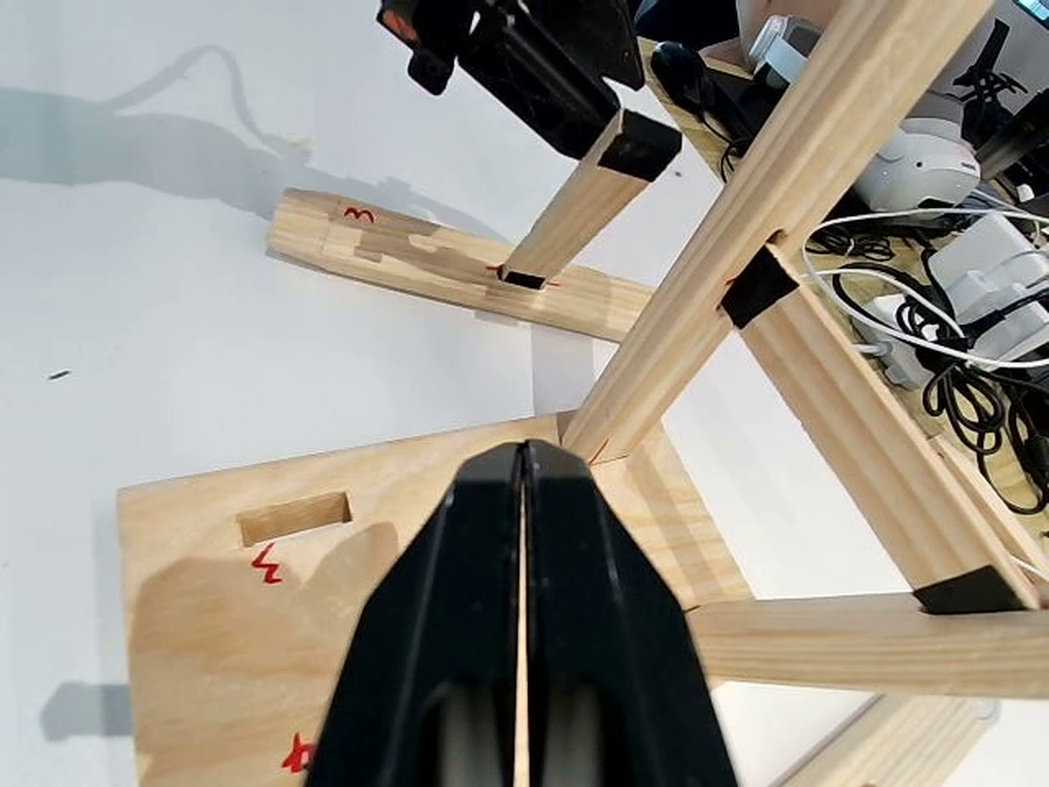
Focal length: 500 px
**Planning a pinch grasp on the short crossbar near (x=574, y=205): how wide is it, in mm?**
roughly 28 mm

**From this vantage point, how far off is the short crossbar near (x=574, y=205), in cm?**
The short crossbar near (x=574, y=205) sits about 22.1 cm away.

